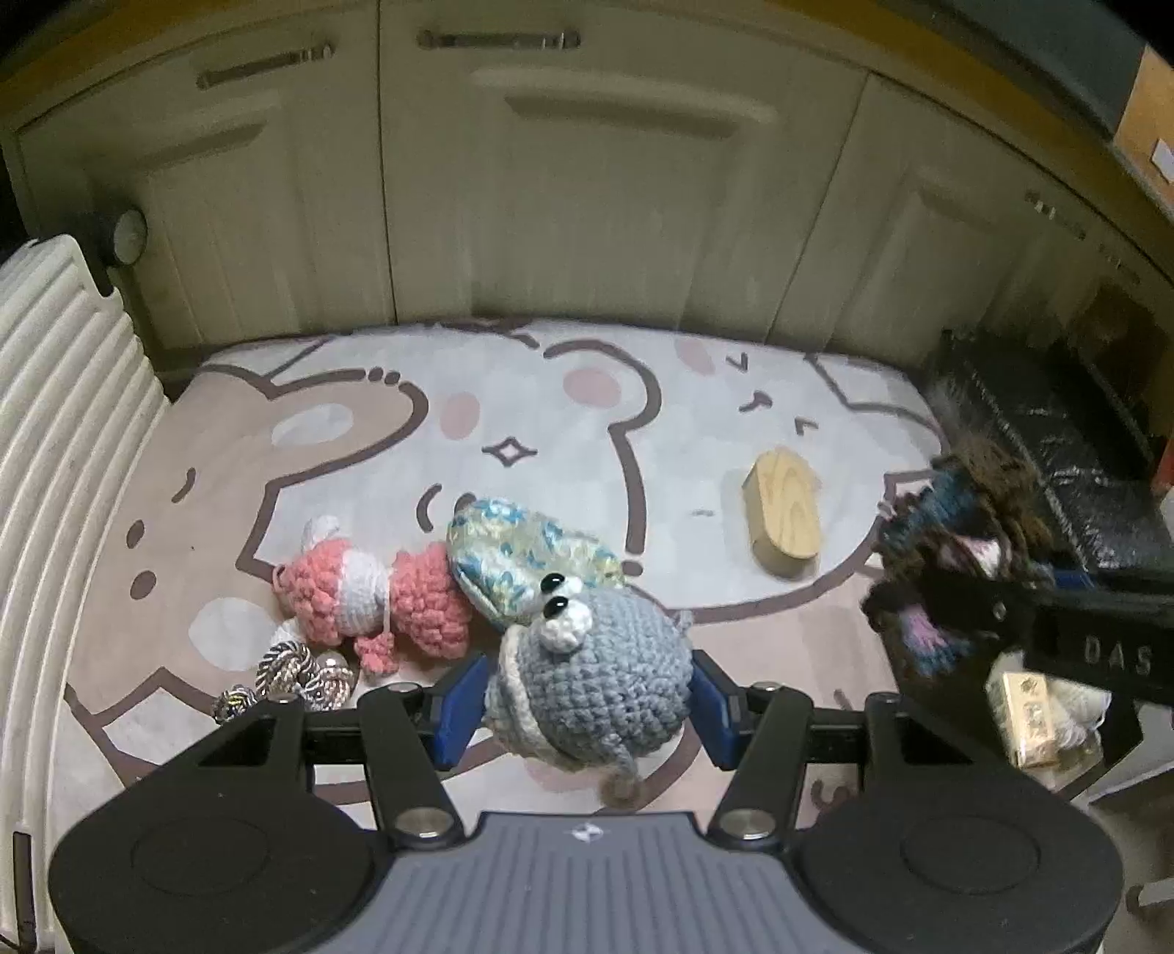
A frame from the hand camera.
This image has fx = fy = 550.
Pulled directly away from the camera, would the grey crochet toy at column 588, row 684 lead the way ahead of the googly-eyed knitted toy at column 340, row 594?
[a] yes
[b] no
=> b
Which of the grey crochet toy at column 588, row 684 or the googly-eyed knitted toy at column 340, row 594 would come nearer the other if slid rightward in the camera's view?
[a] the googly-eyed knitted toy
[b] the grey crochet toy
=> a
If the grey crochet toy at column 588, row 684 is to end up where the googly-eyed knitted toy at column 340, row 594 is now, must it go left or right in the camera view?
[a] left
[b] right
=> a
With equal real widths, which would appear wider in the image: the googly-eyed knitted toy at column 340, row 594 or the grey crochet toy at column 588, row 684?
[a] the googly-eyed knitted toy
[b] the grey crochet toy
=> b
